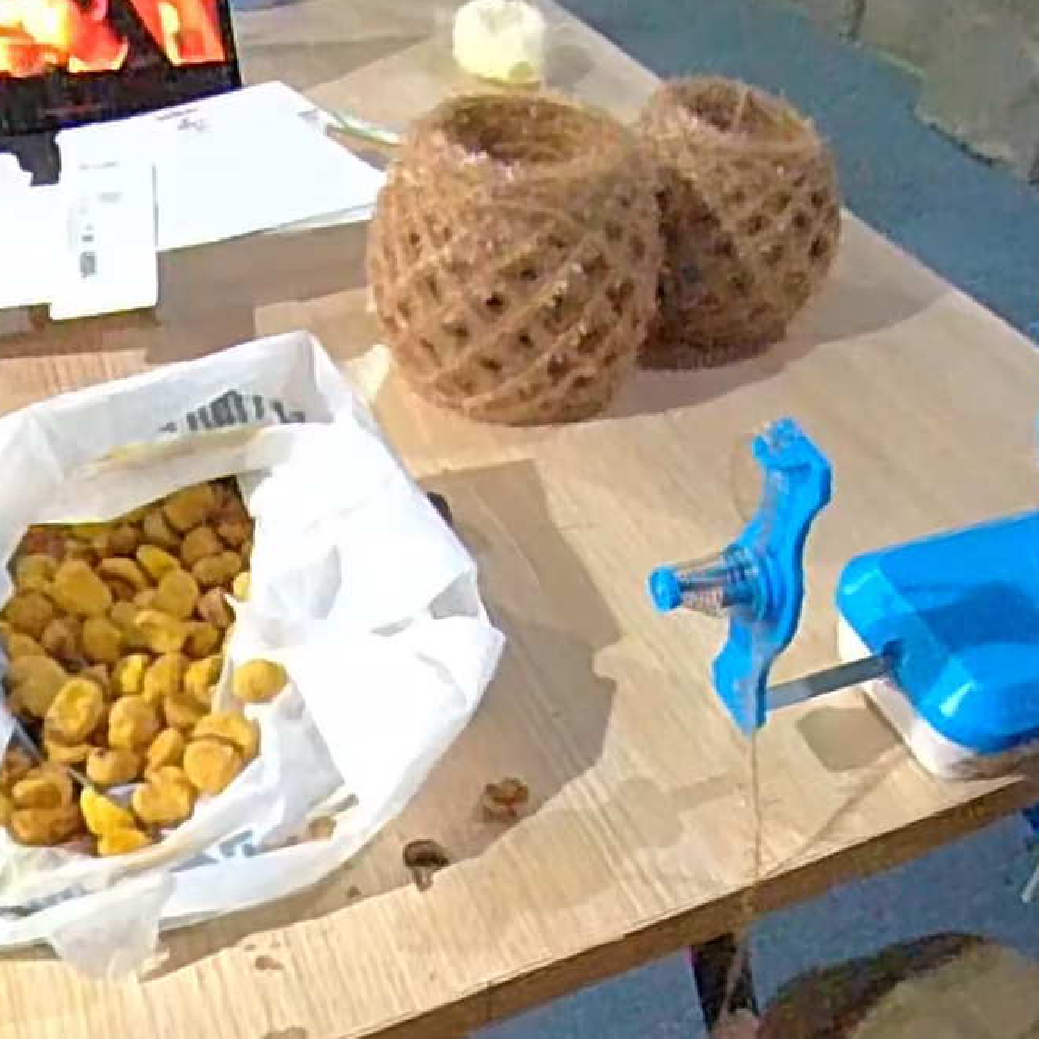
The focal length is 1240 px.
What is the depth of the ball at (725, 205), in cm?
74.2
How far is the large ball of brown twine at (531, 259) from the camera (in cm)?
66.9
